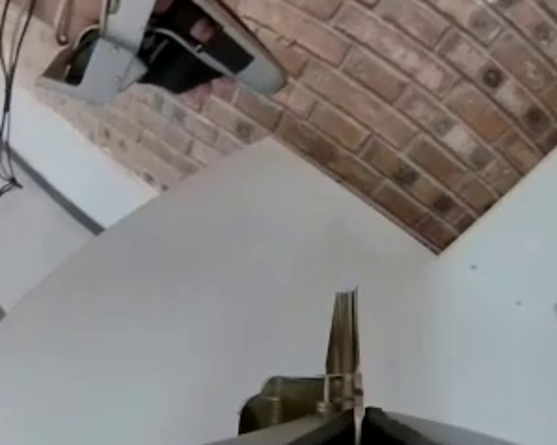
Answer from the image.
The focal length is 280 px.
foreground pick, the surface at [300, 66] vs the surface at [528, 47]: The surface at [528, 47].
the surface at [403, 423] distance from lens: 76 mm.
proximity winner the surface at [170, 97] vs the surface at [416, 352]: The surface at [416, 352].
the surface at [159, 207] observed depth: 298 mm.
